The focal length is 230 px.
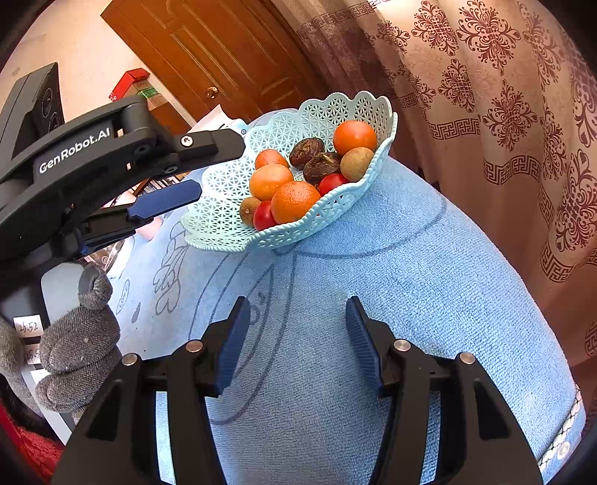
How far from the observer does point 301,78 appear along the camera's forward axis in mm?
1016

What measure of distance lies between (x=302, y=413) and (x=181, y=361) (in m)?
0.069

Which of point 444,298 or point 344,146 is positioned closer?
point 444,298

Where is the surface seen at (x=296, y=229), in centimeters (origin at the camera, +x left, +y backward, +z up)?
(0.0, -12.3, 0.8)

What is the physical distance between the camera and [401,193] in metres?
0.152

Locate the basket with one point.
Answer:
[291, 239]

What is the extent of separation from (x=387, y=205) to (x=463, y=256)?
68 millimetres

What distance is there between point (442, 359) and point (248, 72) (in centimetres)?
137.7

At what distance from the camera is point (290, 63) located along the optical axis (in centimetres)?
95.1

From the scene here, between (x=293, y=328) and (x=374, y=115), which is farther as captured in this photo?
(x=374, y=115)

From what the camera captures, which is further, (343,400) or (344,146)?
(344,146)

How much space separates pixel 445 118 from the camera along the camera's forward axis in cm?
43.2

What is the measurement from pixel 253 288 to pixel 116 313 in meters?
0.395

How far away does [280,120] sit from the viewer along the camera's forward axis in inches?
10.14

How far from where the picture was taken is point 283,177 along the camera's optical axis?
0.204 metres

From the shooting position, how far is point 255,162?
0.242 metres

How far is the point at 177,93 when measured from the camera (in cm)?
100.4

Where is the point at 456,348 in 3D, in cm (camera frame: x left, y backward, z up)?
(-7.1, -7.5, -4.6)
